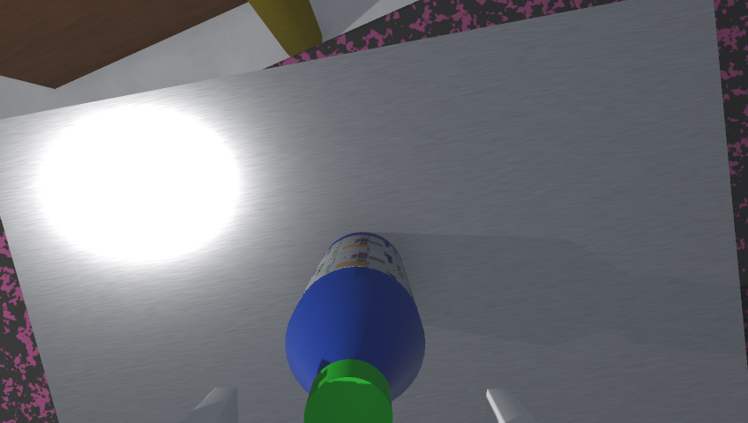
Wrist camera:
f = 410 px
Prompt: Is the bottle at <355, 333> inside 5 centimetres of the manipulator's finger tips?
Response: Yes.

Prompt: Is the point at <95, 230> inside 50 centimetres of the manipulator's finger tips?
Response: Yes.

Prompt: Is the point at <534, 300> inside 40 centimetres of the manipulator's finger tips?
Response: Yes.

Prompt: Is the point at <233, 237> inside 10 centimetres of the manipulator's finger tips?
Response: No.

